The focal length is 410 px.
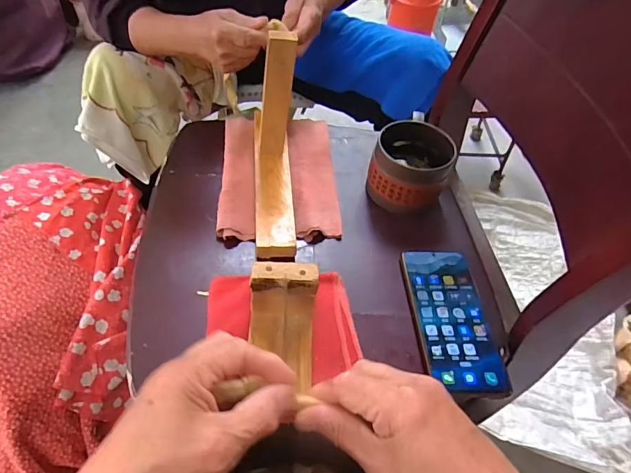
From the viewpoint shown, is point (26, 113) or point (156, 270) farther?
point (26, 113)

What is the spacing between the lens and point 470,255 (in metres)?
0.510

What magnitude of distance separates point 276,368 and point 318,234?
0.812ft

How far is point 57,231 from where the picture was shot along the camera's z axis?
69.6 centimetres

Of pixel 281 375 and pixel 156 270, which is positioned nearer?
pixel 281 375

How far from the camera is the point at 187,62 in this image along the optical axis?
764mm

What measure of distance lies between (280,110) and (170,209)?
7.11 inches

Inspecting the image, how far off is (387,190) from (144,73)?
47.0 cm

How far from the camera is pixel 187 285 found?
43.9cm

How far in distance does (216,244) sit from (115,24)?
1.442 ft

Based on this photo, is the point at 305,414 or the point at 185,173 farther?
the point at 185,173

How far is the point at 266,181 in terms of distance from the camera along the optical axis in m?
0.530

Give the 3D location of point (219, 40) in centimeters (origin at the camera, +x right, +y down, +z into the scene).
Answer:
(-13.1, -26.7, 55.5)

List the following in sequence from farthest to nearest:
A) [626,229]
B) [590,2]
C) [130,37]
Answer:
[130,37] > [590,2] > [626,229]

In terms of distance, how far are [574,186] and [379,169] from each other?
0.201 m

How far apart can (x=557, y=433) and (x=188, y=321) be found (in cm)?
72.0

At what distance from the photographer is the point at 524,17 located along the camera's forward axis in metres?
0.459

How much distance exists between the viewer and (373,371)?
0.927ft

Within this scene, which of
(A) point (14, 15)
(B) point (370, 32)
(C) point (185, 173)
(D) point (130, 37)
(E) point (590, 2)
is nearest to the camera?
(E) point (590, 2)

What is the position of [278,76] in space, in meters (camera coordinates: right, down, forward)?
(-0.043, -0.183, 0.474)

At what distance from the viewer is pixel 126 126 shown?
69.4cm

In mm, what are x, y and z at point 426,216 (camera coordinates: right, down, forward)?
(142, -25, 544)

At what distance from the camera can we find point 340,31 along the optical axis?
830mm
